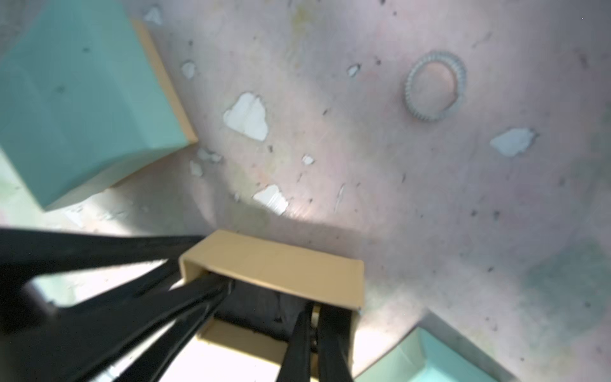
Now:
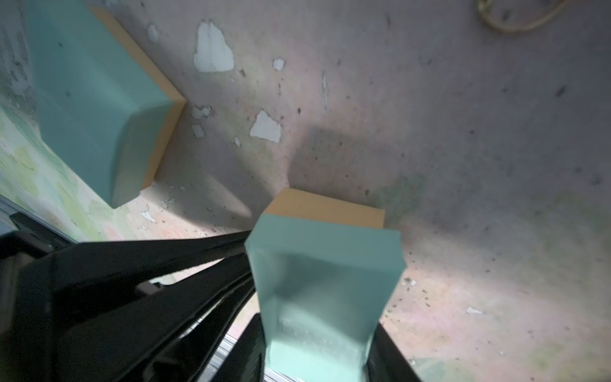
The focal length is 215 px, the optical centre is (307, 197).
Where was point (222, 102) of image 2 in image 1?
[237, 160]
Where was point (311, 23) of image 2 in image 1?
[347, 148]
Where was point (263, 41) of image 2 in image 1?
[301, 137]
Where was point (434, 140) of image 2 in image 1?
[408, 267]
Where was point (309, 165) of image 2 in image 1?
[301, 244]
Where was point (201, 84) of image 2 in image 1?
[221, 135]
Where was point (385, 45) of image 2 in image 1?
[396, 191]
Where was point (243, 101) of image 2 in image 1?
[260, 169]
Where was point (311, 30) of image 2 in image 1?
[345, 152]
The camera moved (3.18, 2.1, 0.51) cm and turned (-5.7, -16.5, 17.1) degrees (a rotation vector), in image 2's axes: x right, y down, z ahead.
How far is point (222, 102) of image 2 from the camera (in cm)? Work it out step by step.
Same point in image 1: (237, 160)
Lens distortion: small, but non-square pixels can throw off triangulation
Estimated depth ≈ 10.2 cm
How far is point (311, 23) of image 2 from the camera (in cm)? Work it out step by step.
Same point in image 1: (347, 148)
Lens distortion: small, but non-square pixels can throw off triangulation
Estimated depth ≈ 7.4 cm
